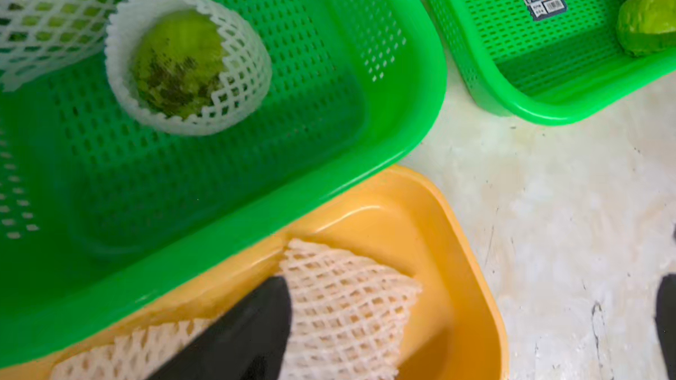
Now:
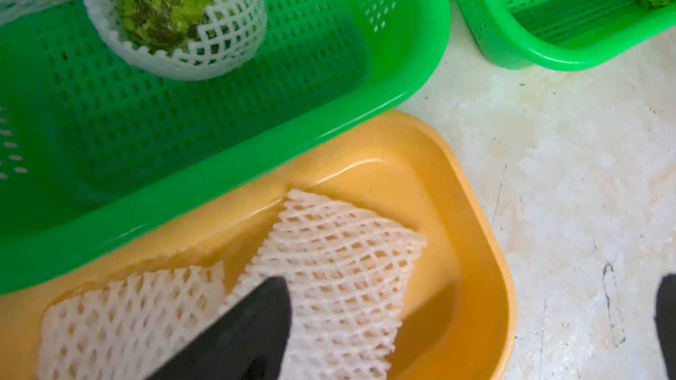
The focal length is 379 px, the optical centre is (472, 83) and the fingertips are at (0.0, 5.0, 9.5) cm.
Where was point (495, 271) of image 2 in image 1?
[487, 315]
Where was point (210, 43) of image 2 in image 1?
[221, 106]
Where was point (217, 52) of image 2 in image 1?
[226, 113]
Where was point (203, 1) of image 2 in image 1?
[214, 65]
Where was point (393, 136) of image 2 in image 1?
[389, 185]
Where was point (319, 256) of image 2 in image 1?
[319, 305]
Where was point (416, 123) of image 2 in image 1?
[412, 174]
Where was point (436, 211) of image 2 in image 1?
[431, 256]
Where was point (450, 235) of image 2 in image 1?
[444, 279]
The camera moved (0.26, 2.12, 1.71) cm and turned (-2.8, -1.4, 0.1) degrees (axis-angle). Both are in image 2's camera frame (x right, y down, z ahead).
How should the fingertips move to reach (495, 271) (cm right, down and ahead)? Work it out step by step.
Same point in image 1: (487, 315)
Lens distortion: small, but non-square pixels can throw off triangulation
Depth by eye ~ 23.3 cm
Right of the camera ~ 1.4 cm
Down from the camera ~ 10.8 cm
From the fingertips = (right, down, depth) - fingertips = (1.4, 10.8, 23.3) - (0.0, 5.0, 9.5) = (1.4, 5.8, 13.8) cm
Between the fingers? no
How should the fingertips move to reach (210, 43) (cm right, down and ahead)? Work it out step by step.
Same point in image 1: (221, 106)
Lens distortion: small, but non-square pixels can throw off triangulation
Depth by eye ~ 19.9 cm
Right of the camera = (x - centre x) * depth / focal length = (210 - 472) * 19.9 / 379 = -13.8 cm
Down from the camera = (y - centre y) * depth / focal length = (43 - 83) * 19.9 / 379 = -2.1 cm
From the fingertips = (right, down, depth) - fingertips = (-13.8, -2.1, 19.9) - (0.0, 5.0, 9.5) = (-13.8, -7.1, 10.4) cm
Between the fingers? no
